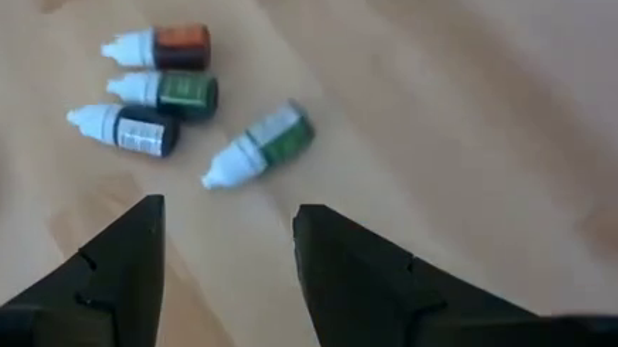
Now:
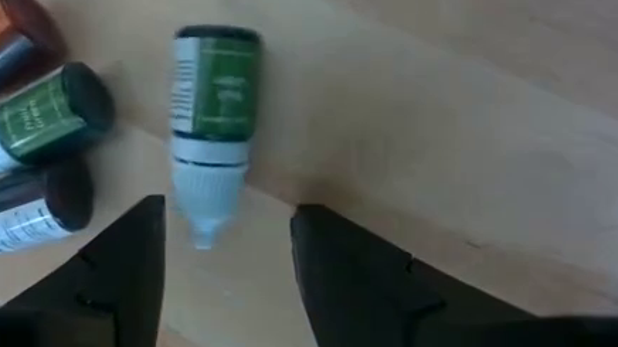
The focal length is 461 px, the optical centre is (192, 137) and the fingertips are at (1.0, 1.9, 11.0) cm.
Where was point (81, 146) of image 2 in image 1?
[189, 117]
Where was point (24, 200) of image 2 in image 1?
[152, 122]
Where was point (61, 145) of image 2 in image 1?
[186, 110]
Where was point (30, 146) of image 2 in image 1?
[171, 101]
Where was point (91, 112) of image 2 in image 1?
[210, 104]
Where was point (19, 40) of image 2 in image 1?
[199, 52]
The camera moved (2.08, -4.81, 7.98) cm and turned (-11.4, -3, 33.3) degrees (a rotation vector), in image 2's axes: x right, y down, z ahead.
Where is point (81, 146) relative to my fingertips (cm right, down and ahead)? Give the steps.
In image 1: (189, 117)
Lens distortion: small
With the camera's turn undone = (189, 117) rotated by (11.4, 3, -33.3) degrees = (175, 26)
Shift in y = 26 − 146 = -120 px
Pixels from centre = 26 − 137 = -111 px
Depth = (focal length × move down − pixels from centre × move ahead) ÷ shift = (461 × (-4.81) − (-111) × 7.98) ÷ (-120) = (-2217.41 − (-885.78)) ÷ (-120) = -1331.63 ÷ (-120) = 11.1 cm
Right of the camera = (x − centre x) × depth ÷ focal length = (81 − 192) × 11.1 ÷ 461 = -2.7 cm
Down from the camera = (y − centre y) × depth ÷ focal length = (146 − 137) × 11.1 ÷ 461 = 0.2 cm
Offset = (right, down, depth) − fingertips = (-2.7, 0.2, 11.1) − (1.0, 1.9, 11.0) = (-3.7, -1.7, 0.1) cm
Would the fingertips close on that exact spot? maybe
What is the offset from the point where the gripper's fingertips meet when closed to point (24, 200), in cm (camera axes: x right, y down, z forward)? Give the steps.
In image 1: (152, 122)
Lens distortion: small
With the camera's turn undone = (152, 122) rotated by (11.4, 3, -33.3) degrees = (146, 52)
Shift in y = 52 − 200 = -148 px
Pixels from centre = 52 − 137 = -85 px
Depth = (focal length × move down − pixels from centre × move ahead) ÷ shift = (461 × (-4.81) − (-85) × 7.98) ÷ (-148) = (-2217.41 − (-678.3)) ÷ (-148) = -1539.11 ÷ (-148) = 10.4 cm
Right of the camera = (x − centre x) × depth ÷ focal length = (24 − 192) × 10.4 ÷ 461 = -3.8 cm
Down from the camera = (y − centre y) × depth ÷ focal length = (200 − 137) × 10.4 ÷ 461 = 1.4 cm
Offset = (right, down, depth) − fingertips = (-3.8, 1.4, 10.4) − (1.0, 1.9, 11.0) = (-4.8, -0.5, -0.6) cm
Would the fingertips close on that exact spot? maybe
